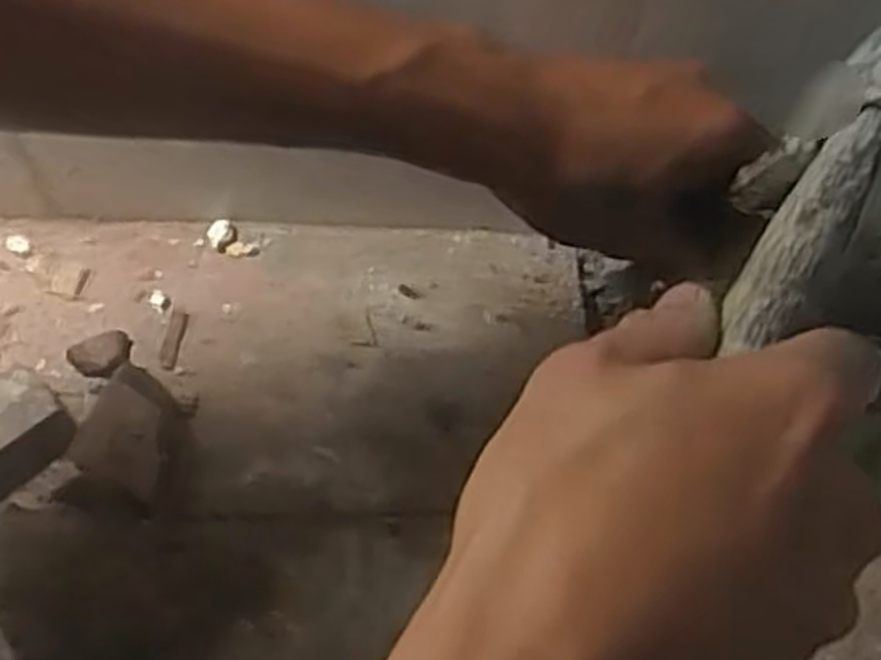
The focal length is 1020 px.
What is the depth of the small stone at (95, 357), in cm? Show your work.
Opposite edges: (74, 368), (131, 339)
Physical size ≈ 2.9 cm
Size in pixels = √((131 - 74)² + (368 - 339)²) = 64 px
Depth = focal length × physical size / size in pixels = 1020 × 2.9 / 64 = 46.2 cm
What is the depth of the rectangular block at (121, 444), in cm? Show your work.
Opposite edges: (154, 377), (99, 496)
Physical size ≈ 5.5 cm
Size in pixels = √((154 - 99)² + (496 - 377)²) = 131 px
Depth = focal length × physical size / size in pixels = 1020 × 5.5 / 131 = 42.8 cm
